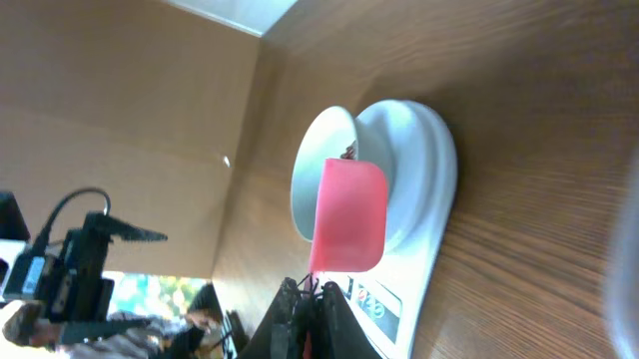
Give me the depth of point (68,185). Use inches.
34.9 inches.
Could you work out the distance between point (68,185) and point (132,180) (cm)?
15.7 centimetres.
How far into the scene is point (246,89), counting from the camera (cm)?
103.0 centimetres.
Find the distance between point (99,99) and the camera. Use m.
0.886 metres.
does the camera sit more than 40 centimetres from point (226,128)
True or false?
True.
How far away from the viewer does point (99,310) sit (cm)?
37.4 centimetres.
